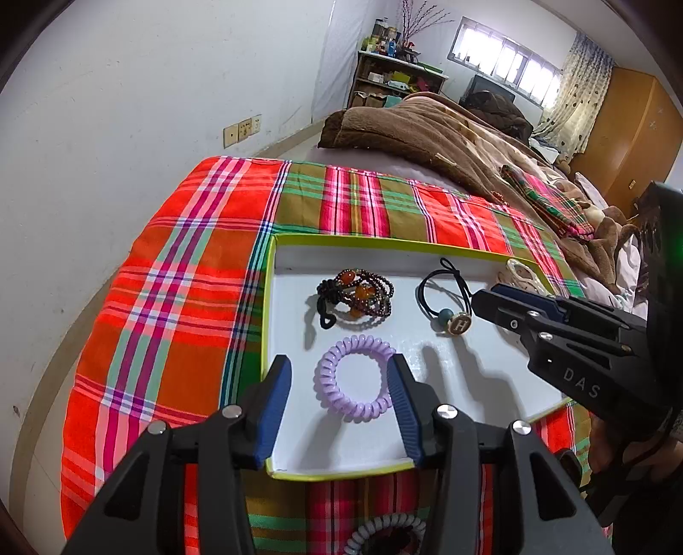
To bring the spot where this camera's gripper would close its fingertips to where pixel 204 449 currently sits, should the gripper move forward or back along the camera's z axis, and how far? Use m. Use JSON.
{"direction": "back", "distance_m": 0.073}

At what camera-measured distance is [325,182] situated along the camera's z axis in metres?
0.272

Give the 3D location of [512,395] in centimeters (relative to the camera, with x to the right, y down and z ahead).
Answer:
(14.0, 8.2, 16.5)

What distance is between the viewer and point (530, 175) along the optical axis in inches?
25.36

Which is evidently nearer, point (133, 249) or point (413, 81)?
point (133, 249)

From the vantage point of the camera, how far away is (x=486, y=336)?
19.6 cm

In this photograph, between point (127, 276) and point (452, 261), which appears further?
point (452, 261)

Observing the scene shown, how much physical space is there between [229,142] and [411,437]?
1142 millimetres

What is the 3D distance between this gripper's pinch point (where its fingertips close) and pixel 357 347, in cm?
3.9

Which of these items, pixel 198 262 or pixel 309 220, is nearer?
pixel 198 262

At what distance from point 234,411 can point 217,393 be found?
0.072m

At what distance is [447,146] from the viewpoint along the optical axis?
17.07 inches

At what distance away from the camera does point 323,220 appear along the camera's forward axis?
0.782 ft

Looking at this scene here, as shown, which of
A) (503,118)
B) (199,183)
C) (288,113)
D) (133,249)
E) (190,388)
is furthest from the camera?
(503,118)

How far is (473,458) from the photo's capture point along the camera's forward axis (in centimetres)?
5.2

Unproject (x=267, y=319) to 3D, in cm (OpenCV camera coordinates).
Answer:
(-3.9, 1.5, 14.3)

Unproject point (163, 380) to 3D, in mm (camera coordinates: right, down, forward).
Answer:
(-108, 54, 131)

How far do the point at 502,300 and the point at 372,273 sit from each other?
98mm

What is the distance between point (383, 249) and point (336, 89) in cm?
193.9

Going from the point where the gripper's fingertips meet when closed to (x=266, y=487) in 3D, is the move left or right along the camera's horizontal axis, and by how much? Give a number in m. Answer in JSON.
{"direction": "left", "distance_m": 0.038}

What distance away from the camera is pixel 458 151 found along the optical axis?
0.448m

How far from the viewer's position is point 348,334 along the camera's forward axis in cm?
17.5

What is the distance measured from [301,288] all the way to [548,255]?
0.386 meters

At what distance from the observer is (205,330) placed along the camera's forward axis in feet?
0.516

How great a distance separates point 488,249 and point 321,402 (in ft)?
0.827

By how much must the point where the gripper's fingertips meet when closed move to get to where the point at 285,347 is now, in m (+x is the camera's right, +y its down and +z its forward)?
(-0.032, -0.001, 0.031)

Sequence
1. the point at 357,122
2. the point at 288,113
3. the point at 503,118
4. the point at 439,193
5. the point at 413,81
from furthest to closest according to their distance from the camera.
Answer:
the point at 413,81
the point at 503,118
the point at 288,113
the point at 357,122
the point at 439,193
